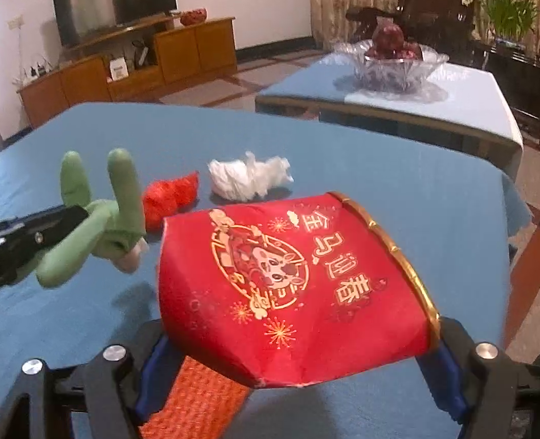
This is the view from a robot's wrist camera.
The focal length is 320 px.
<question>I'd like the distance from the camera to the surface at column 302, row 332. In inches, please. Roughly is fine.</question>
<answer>~3 in</answer>
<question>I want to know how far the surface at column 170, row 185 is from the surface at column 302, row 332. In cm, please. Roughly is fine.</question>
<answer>~29 cm</answer>
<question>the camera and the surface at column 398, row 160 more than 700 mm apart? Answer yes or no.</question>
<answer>no</answer>
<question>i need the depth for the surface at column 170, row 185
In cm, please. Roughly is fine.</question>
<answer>~34 cm</answer>
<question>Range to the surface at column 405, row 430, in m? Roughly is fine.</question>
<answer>~0.16 m</answer>
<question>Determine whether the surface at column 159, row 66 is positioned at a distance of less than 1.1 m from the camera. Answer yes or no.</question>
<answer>no</answer>
